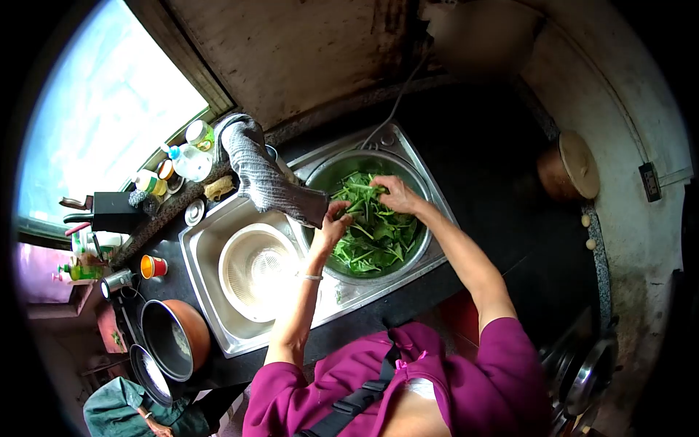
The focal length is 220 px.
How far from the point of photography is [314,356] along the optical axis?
0.500 metres

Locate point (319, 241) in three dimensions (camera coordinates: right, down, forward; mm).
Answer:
(-78, 15, 424)

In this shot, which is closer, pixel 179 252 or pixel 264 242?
pixel 179 252

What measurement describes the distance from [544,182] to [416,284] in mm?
555

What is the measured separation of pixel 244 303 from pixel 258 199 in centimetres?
57.6

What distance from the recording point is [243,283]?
689 mm

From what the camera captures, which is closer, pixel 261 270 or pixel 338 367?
pixel 338 367

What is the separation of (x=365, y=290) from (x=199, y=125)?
1.837 ft

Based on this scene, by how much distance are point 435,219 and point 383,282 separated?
216mm

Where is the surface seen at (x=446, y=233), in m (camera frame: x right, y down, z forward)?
(0.156, 0.000, 0.381)

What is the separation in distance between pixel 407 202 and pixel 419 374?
30.7 cm

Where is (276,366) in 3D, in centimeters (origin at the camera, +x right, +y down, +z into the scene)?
(-12.8, 20.4, 28.0)

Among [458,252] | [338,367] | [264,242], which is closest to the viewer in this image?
[338,367]

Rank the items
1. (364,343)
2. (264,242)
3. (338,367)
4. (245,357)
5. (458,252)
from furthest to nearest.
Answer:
1. (264,242)
2. (245,357)
3. (364,343)
4. (458,252)
5. (338,367)

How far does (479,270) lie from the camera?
0.333 meters

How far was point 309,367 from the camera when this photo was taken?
1.808ft

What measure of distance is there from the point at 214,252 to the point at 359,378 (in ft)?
2.055

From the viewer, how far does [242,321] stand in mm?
573

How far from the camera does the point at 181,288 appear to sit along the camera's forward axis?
523 mm

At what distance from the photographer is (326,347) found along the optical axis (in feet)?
1.649

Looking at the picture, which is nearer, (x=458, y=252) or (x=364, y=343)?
(x=458, y=252)

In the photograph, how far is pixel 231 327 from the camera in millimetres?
536

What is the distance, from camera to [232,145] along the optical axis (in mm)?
188
